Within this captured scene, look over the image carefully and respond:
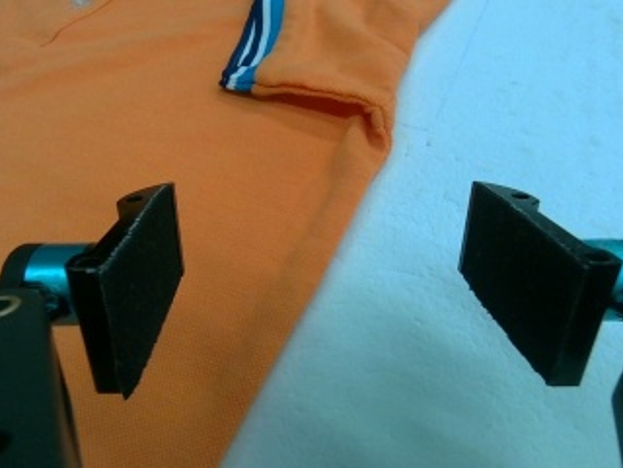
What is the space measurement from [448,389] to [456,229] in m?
0.055

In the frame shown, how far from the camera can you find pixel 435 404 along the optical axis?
0.369ft

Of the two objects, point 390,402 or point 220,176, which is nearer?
point 390,402

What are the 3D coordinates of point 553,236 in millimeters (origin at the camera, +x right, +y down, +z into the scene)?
(46, 1, 82)

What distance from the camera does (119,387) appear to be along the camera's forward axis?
0.249 feet

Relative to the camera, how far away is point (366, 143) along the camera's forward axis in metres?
0.164

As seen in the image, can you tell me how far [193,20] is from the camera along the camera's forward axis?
231 millimetres

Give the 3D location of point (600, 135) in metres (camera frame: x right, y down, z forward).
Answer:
(0.113, -0.039, 0.172)

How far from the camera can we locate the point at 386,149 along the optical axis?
0.166m

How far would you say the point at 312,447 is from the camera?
0.351ft

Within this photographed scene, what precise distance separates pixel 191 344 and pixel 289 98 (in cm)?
11.5

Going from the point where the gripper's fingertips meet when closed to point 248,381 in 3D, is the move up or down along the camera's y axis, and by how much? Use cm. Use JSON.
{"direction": "down", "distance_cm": 3.3}

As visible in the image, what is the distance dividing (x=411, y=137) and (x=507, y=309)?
3.80 inches

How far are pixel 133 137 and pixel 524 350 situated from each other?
16.4 cm

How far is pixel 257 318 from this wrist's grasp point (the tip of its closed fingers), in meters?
0.029

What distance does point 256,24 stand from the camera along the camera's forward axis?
0.694ft

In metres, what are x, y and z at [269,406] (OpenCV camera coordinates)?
(-0.011, 0.046, 0.113)

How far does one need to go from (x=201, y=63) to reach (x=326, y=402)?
17.2 centimetres

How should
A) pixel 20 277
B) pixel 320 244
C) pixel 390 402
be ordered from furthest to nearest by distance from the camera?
pixel 320 244
pixel 390 402
pixel 20 277

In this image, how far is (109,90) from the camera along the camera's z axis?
198mm

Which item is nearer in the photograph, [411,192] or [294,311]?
[294,311]

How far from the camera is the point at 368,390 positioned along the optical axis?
115mm

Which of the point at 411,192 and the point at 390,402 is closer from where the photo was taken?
the point at 390,402

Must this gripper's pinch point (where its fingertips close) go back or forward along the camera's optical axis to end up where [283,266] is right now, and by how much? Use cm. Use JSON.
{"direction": "forward", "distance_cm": 2.4}

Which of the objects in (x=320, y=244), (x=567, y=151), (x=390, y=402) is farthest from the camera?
(x=567, y=151)

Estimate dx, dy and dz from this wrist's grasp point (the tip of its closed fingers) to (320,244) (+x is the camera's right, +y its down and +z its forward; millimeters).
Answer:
(0, -5, 27)
